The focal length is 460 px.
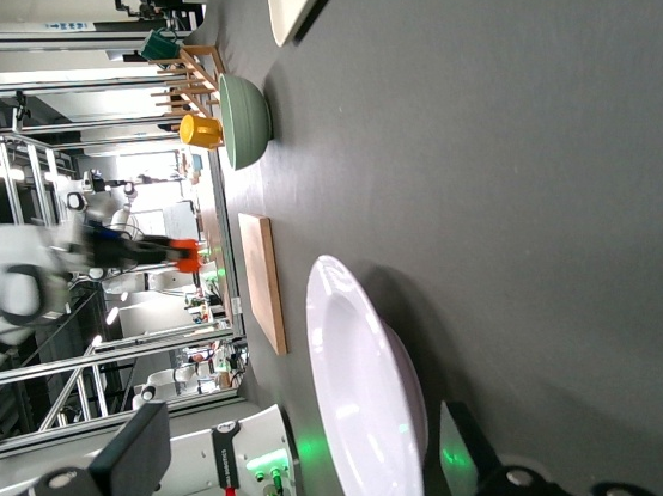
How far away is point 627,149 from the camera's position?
14.1 centimetres

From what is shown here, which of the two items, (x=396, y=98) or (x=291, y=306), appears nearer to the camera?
(x=396, y=98)

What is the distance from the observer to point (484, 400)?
9.27 inches

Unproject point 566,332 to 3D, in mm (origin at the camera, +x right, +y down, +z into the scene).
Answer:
(89, 32, 175)

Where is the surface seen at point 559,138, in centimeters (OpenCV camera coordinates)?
(8.1, -3.9, 16.5)

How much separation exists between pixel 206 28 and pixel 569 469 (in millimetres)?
1357

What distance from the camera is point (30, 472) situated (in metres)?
1.27

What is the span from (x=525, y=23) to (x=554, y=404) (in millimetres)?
149

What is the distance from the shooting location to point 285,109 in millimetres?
546

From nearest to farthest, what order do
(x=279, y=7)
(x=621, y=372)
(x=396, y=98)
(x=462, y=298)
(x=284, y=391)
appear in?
(x=621, y=372), (x=462, y=298), (x=396, y=98), (x=279, y=7), (x=284, y=391)

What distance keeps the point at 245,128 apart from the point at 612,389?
528 millimetres

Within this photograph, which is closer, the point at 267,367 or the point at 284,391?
the point at 284,391

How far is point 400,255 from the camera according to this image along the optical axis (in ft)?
1.00

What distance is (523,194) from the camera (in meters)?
0.19

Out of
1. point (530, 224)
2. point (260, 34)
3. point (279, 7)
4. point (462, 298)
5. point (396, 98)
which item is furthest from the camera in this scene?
point (260, 34)

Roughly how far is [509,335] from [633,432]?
0.207ft

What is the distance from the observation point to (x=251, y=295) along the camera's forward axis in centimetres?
104.3

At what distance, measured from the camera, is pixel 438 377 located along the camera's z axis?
0.28 metres

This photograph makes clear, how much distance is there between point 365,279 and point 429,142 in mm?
152

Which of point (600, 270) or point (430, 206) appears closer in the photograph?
point (600, 270)

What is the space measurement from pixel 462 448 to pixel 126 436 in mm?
92

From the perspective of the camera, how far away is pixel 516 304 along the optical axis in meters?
0.20

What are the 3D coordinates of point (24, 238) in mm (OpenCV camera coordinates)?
(-341, -11, 506)
